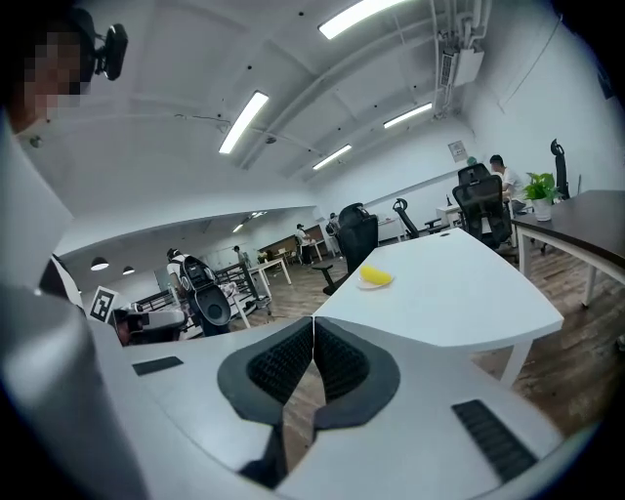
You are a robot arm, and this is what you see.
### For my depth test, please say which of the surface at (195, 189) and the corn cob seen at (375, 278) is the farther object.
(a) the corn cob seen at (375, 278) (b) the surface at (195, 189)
b

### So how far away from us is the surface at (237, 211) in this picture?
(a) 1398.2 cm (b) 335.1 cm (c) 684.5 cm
b

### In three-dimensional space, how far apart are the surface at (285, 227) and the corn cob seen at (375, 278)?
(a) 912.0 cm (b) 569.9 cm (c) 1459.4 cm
b

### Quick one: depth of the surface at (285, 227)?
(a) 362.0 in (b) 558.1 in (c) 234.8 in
c

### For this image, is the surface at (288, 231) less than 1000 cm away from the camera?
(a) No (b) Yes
b

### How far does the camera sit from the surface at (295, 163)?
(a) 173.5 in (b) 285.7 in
a

